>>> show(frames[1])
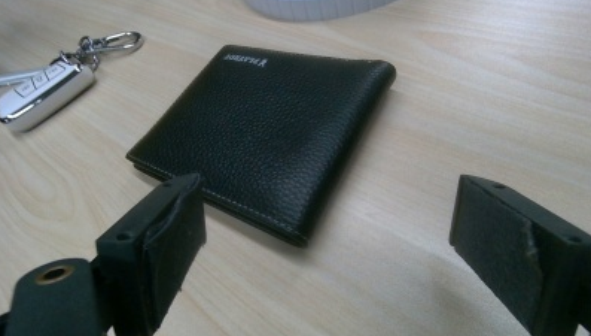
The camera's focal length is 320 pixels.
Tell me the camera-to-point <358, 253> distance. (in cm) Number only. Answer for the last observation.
13.1
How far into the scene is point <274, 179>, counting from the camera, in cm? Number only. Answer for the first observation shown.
14.0
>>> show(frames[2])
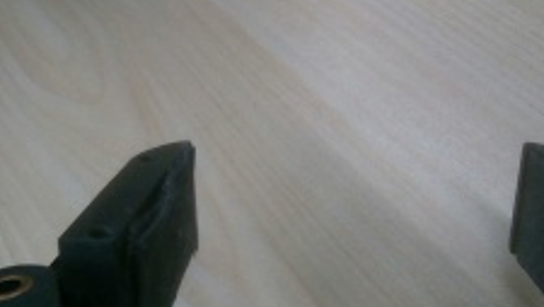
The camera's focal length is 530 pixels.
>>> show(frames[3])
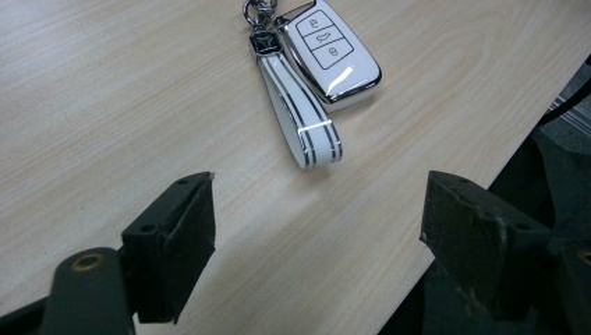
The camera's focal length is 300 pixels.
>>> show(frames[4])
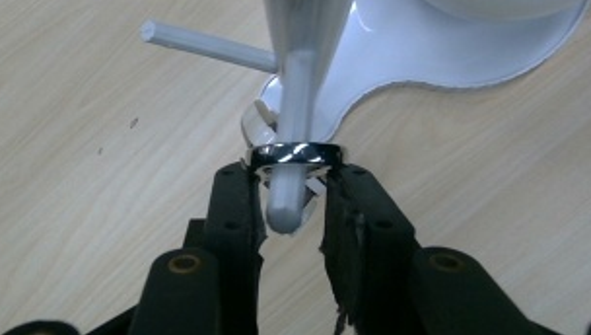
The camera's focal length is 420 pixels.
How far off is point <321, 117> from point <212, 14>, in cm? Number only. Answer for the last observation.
10.9
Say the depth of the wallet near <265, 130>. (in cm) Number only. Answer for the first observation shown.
15.6
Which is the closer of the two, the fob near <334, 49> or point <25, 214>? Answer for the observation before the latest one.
point <25, 214>
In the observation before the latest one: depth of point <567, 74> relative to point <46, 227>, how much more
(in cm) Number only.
7.9
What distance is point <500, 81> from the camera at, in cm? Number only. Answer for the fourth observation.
28.7
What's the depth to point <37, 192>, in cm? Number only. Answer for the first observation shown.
19.6
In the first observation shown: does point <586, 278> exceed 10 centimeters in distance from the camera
No.
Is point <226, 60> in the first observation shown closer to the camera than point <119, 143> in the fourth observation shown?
Yes.
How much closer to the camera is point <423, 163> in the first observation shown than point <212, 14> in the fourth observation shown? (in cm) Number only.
15.4
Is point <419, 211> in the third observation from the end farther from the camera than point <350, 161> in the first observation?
No.
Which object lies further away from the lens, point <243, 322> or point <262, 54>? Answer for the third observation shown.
point <262, 54>
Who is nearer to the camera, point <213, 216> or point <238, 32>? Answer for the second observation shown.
point <213, 216>
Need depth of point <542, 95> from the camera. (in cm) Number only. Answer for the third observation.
18.6
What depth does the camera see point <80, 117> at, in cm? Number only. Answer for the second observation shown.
16.9
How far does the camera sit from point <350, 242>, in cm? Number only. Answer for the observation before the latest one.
13.2
